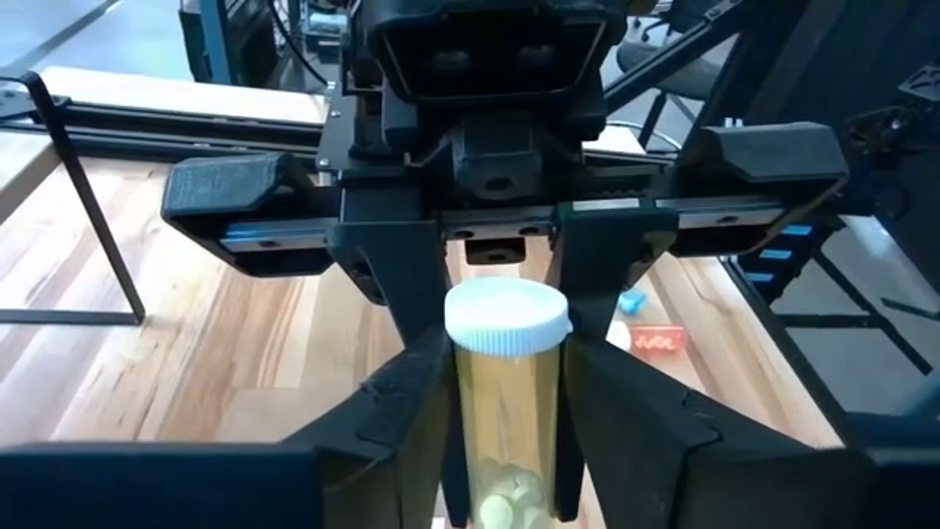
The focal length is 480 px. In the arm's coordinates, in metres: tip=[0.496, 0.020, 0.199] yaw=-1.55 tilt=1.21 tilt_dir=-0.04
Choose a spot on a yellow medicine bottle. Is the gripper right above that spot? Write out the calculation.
Yellow medicine bottle: at (507, 324)
Going straight down, the gripper lands at: (516, 351)
Gap right in the image: about -0.005 m
Gap up in the image: about -0.006 m (measured in the arm's xy plane; from this camera angle, the point appears above the landing spot)
Image right, in the arm's axes = (cos(yaw), sin(yaw)) = (cos(-1.55), sin(-1.55)) = (0.021, -1.000)
Image up, in the arm's axes = (-sin(yaw), cos(yaw)) = (1.000, 0.021)
Move = gap right * image right + gap up * image up = -0.005 * (0.021, -1.000) + (-0.006) * (1.000, 0.021) = (-0.006, 0.005) m
Goal = tip + move = (0.496, 0.020) + (-0.006, 0.005) = (0.490, 0.025) m
Distance to move = sqrt((-0.006)^2 + 0.005^2) = 0.008 m
Lined up (within 0.02 m)? 0.008 < 0.02, so yes
